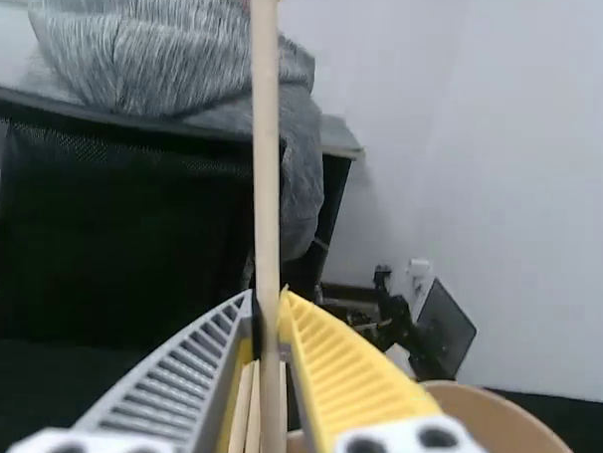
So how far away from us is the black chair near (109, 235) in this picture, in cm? Roughly 59.8 cm
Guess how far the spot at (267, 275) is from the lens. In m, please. Roughly 0.129 m
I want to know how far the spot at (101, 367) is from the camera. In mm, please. Roughly 397 mm
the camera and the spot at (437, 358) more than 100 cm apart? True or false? True
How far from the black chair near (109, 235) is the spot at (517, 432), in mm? Roughly 538 mm
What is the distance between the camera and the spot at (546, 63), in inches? Roughly 40.5 in
